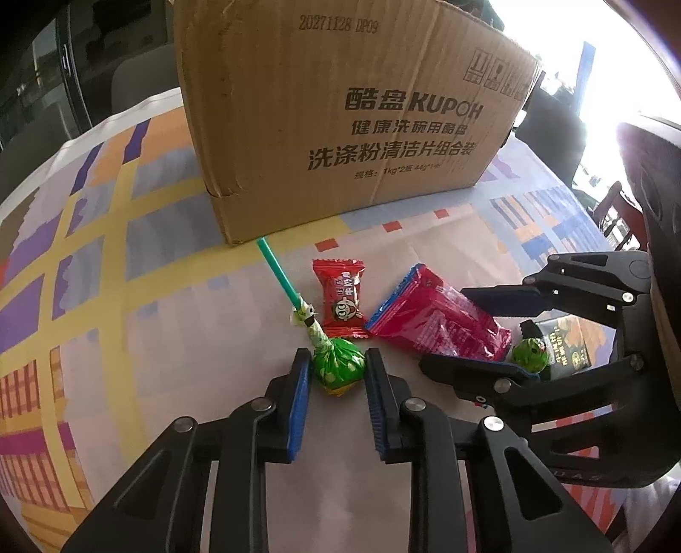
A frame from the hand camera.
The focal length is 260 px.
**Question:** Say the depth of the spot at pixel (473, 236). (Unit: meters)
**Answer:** ~0.189 m

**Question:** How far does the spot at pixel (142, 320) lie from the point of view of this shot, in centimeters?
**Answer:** ~12.5 cm

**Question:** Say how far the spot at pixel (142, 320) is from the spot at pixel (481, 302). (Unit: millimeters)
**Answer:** ~202 mm

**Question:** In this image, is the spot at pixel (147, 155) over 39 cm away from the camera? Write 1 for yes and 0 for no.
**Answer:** 0

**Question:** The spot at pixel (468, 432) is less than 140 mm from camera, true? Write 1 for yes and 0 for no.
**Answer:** 1

